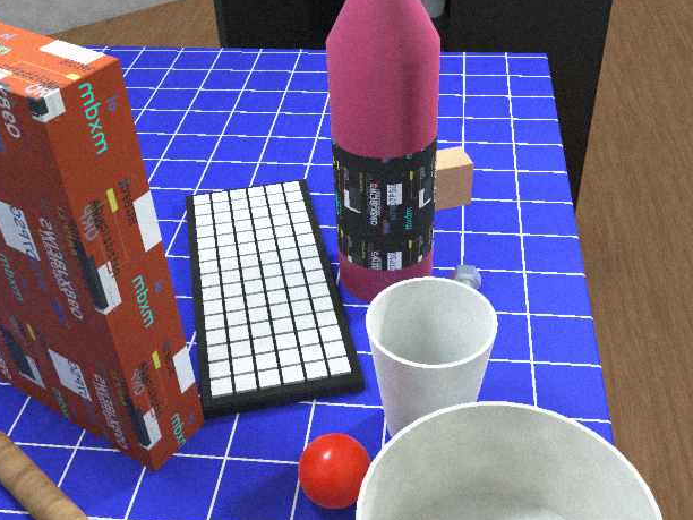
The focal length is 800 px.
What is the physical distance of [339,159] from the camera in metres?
0.650

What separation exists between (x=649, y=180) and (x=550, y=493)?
1.759 m

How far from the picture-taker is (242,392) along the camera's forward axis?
2.063ft

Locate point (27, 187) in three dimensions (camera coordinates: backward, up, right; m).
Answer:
(-0.454, 0.041, -0.181)

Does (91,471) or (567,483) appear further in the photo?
(91,471)

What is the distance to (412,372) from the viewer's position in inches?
20.48

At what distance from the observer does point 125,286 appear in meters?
0.496

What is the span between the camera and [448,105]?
1004 millimetres

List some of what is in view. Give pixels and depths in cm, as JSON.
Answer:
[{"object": "ball", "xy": [333, 470], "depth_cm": 53.0}, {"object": "cup", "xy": [428, 338], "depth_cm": 60.8}, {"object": "box", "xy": [40, 218], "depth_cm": 46.7}, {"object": "keyboard", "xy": [265, 301], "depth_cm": 70.7}]

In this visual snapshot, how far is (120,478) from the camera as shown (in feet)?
1.929

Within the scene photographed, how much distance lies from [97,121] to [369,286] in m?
0.334

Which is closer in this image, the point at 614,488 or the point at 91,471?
the point at 614,488

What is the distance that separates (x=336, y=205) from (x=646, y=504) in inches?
13.88

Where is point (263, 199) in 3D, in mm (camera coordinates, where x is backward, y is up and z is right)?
(-829, 62, -86)

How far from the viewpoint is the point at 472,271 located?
71.5 centimetres

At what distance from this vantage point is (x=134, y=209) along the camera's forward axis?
1.575 ft

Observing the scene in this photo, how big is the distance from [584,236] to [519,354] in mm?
1359

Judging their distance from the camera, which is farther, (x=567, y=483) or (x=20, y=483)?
(x=20, y=483)
